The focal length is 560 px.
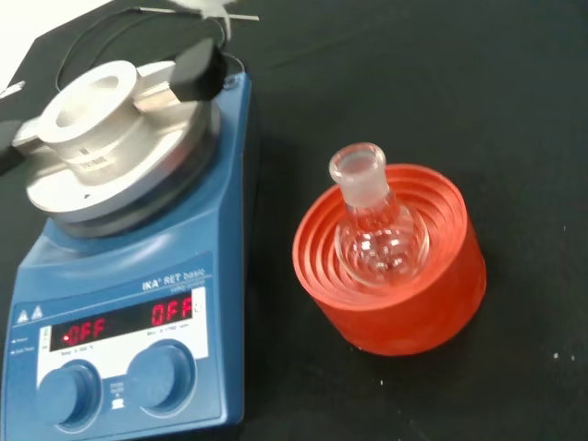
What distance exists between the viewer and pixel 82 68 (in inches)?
28.70

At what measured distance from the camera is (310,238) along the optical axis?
31.5cm

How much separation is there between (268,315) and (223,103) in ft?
0.546

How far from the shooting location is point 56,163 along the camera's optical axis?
0.395m

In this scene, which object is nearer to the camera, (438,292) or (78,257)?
(438,292)

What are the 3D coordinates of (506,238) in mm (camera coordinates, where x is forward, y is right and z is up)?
(313, 117, -10)

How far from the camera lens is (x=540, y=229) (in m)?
0.307

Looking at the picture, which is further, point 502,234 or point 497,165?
point 497,165

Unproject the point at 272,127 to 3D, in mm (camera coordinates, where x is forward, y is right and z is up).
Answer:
(472, -18, 78)

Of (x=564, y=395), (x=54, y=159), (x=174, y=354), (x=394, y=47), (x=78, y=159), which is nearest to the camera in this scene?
(x=564, y=395)

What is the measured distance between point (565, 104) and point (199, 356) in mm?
270

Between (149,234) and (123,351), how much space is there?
0.071m

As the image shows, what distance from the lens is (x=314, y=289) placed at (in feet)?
0.948

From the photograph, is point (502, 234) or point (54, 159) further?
point (54, 159)

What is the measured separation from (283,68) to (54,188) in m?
0.241

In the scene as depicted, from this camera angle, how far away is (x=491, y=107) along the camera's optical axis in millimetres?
381

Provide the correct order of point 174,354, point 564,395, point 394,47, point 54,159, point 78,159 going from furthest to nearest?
point 394,47
point 54,159
point 78,159
point 174,354
point 564,395

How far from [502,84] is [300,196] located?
0.522ft

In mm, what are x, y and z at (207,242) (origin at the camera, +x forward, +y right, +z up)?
(326, -50, -13)

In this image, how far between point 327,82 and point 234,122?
11.8cm

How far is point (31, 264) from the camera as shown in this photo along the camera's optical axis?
38.3 centimetres

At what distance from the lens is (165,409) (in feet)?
0.981

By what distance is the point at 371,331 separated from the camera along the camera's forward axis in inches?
11.02
